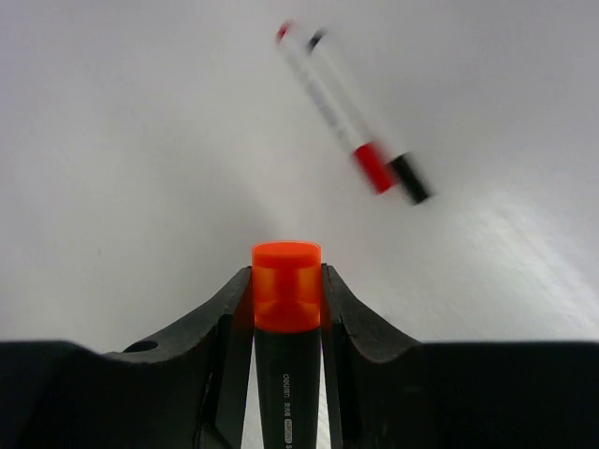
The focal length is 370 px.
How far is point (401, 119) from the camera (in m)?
0.215
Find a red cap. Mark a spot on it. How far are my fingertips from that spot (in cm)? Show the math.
Where the fingertips would meet: pixel (288, 275), depth ≈ 14.9 cm
Red cap: pixel (285, 267), depth ≈ 13.1 cm
Forward = object depth − fingertip depth = 13.1 − 14.9 = -1.8 cm
Right of the fingertips ≈ 0.0 cm
Down from the fingertips ≈ -0.5 cm
Straight-line distance = √(forward² + right² + down²) = √((-1.8)² + 0.0² + (-0.5)²) = 1.9 cm
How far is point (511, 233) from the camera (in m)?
0.204
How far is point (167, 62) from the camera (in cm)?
24.4
